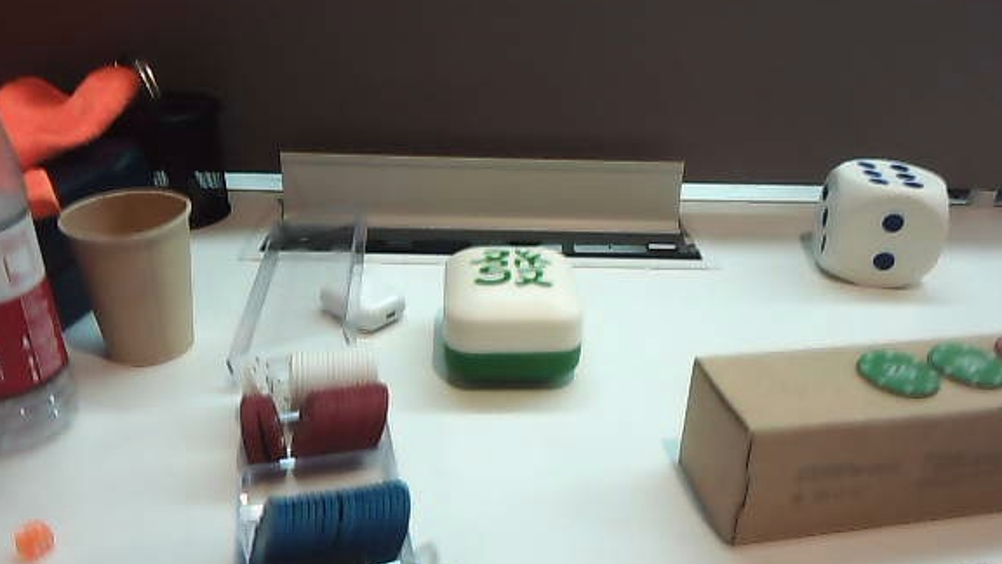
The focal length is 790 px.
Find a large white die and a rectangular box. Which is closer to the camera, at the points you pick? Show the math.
Large white die: pixel (881, 230), depth ≈ 61.0 cm
Rectangular box: pixel (799, 448), depth ≈ 36.4 cm
Comparison: 36.4 < 61.0
Closer: rectangular box
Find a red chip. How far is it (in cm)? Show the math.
Location: (261, 430)
Opposite edges: (255, 394), (267, 462)
Size in the image = √((267 - 255)² + (462 - 394)²) = 69 px
Physical size ≈ 3.5 cm
Depth = focal length · physical size / size in the image = 790 · 3.5 / 69 = 40.1 cm
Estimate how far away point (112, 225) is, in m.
0.50
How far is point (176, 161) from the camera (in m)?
0.68
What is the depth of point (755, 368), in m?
0.40
